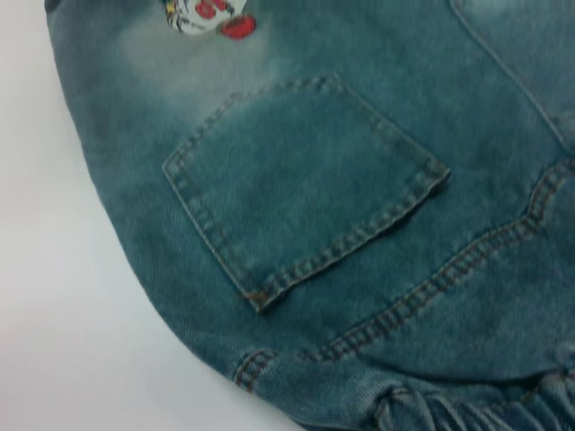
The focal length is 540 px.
Can you estimate how far the spot at pixel (446, 169) is from the spot at pixel (79, 19) (cm)? Tell me briefly.
It comes to 30.1cm.
The spot at pixel (9, 138) is how far from the spot at pixel (5, 20) (cm)? Tell me briefly.
I get 13.8cm.
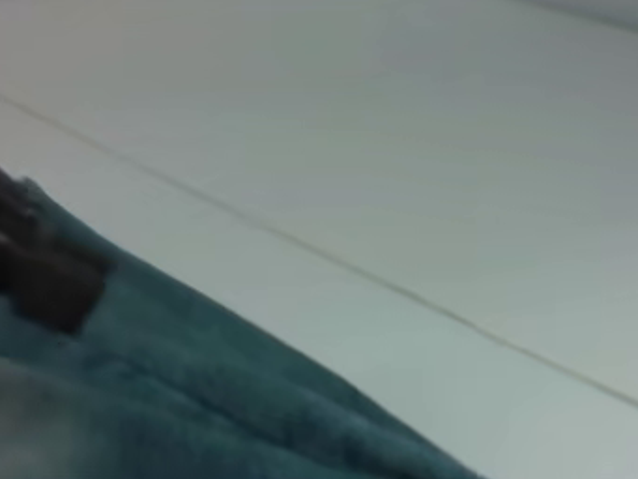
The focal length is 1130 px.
Can you estimate how far the spot at pixel (81, 412) is from the spot at pixel (358, 180) (cm)? Tell me briefly.
It comes to 32.0cm.
The spot at pixel (580, 150) is how far from the spot at pixel (567, 324) (cm)? Tell me briefly.
I get 26.5cm.
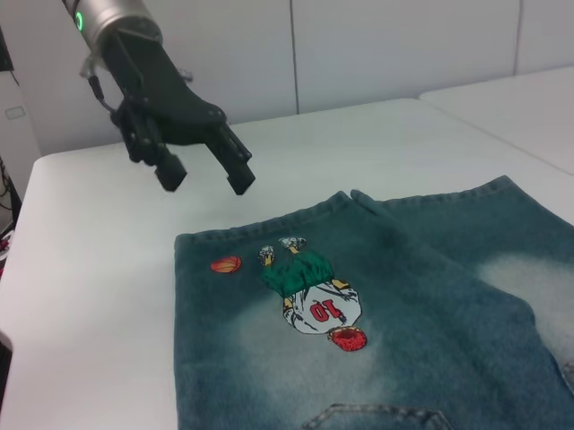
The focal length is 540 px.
Can you estimate how far the spot at pixel (280, 236) is from the spot at pixel (272, 216) (cm)? Tell me briefly.
It comes to 4.6cm.
The spot at pixel (459, 210) is how far from the spot at pixel (261, 99) (cm)? Tell me briefly.
I get 41.0cm.
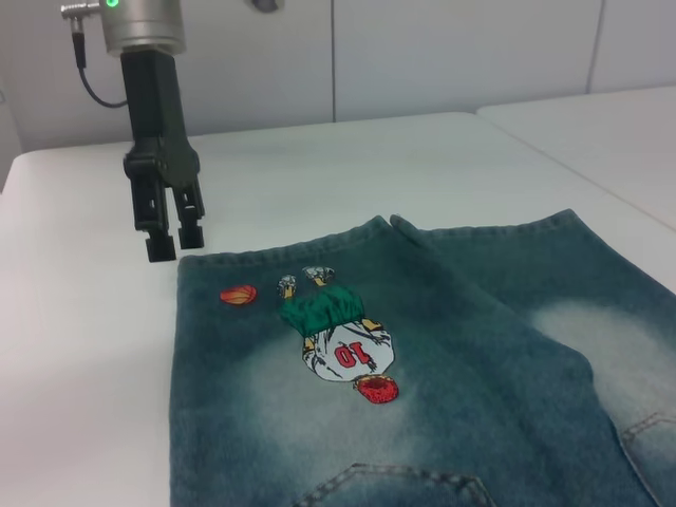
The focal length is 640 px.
Can you estimate how far the spot at pixel (455, 67) is from the spot at pixel (592, 470) (cm)? Tell me briefly.
It comes to 65.2cm.
The spot at pixel (1, 71) is how far from the spot at pixel (214, 479) (cm)? Tell me briefly.
I get 60.8cm.
